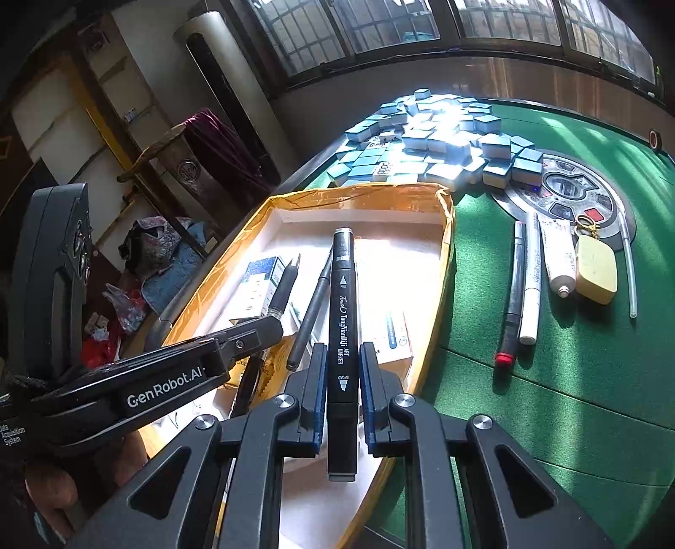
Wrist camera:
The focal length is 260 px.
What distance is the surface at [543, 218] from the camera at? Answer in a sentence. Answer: Looking through the camera, the surface at [543, 218] is about 207 mm away.
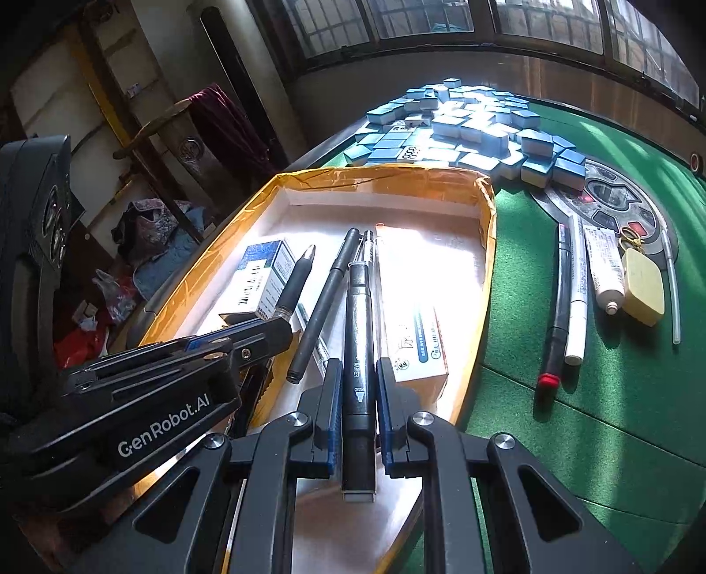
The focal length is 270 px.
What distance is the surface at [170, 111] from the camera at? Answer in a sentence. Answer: Looking through the camera, the surface at [170, 111] is about 603 mm away.
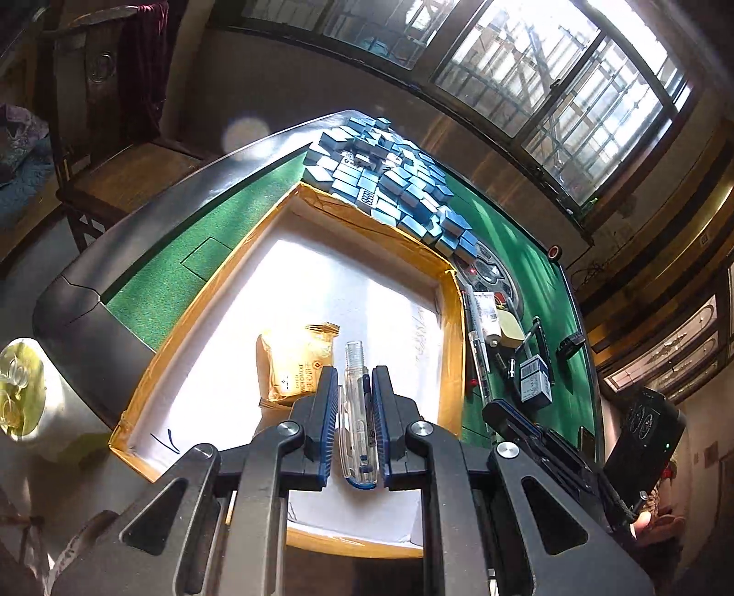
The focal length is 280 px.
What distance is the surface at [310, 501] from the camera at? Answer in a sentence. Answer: Looking through the camera, the surface at [310, 501] is about 161 mm away.
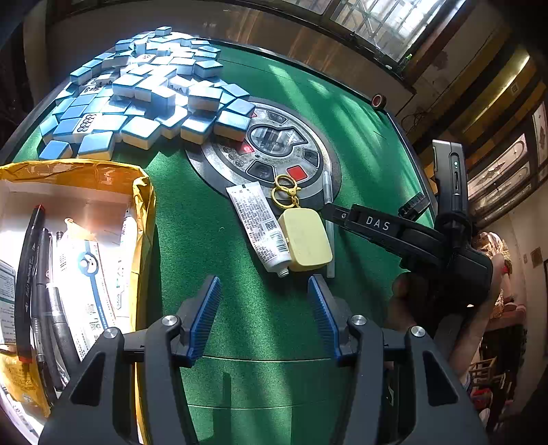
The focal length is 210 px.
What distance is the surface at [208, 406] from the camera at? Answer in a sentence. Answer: Looking through the camera, the surface at [208, 406] is about 125 mm away.
